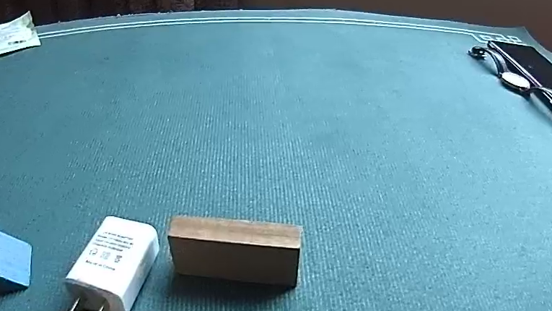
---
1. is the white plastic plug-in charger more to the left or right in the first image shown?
Left
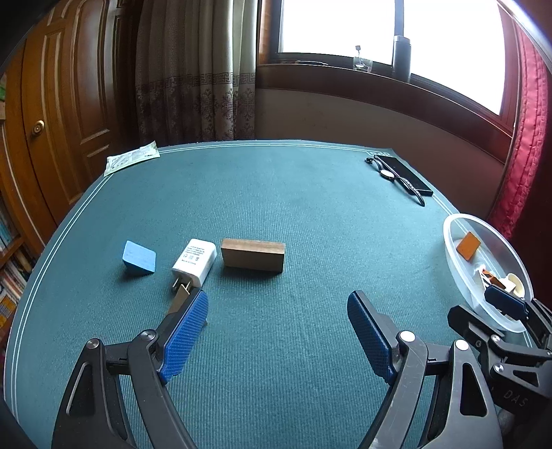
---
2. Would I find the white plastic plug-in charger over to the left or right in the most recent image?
Left
